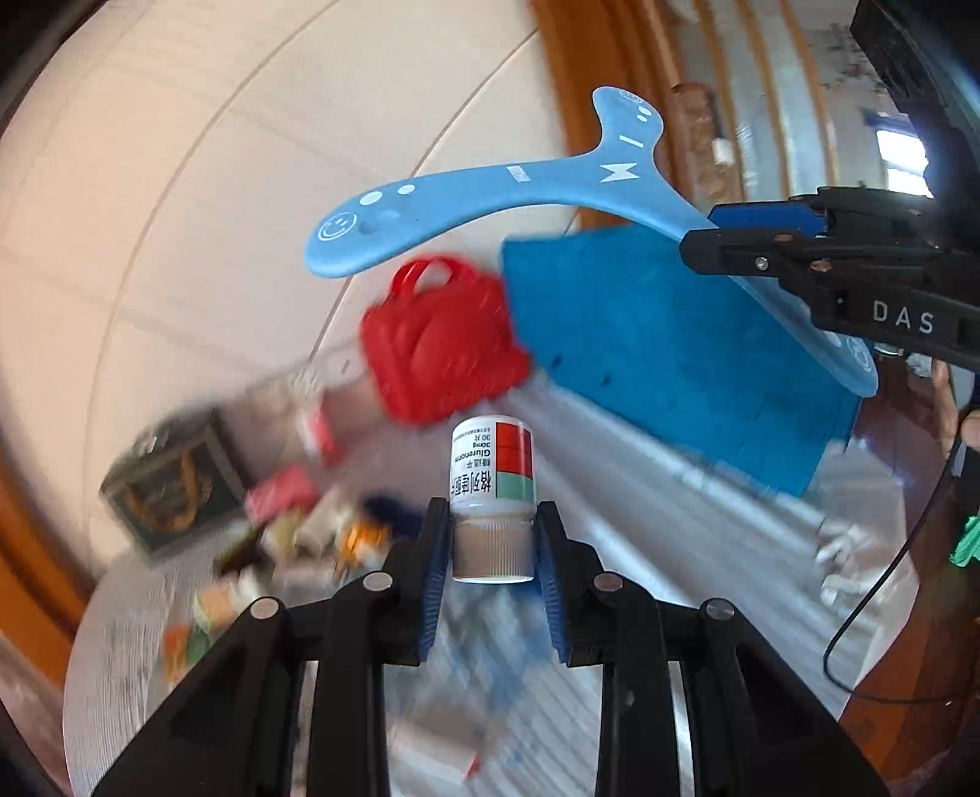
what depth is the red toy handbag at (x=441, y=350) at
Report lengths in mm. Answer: around 626 mm
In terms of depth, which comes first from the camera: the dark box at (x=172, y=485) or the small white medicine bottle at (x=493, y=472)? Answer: the small white medicine bottle
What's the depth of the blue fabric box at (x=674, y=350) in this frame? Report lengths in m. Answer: around 0.382 m
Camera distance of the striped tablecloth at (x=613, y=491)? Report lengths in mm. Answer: around 455 mm
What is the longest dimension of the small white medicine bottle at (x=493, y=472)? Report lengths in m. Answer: around 0.055 m
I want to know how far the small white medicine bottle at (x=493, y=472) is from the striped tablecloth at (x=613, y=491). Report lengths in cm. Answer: around 38.0 cm
